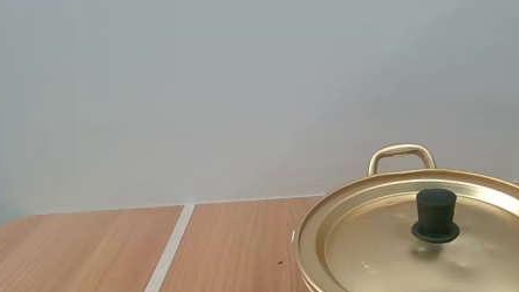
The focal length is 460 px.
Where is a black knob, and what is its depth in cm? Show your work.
Location: (435, 216)
Edge pixels: (435, 188), (435, 243)
Size in the image = 243 - 188 = 55 px
True size ≈ 3.3 cm
Distance = focal length · true size / size in the image = 460 · 3.3 / 55 = 27.6 cm
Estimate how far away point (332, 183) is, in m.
0.483
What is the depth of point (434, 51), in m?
0.407
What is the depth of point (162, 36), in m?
0.401
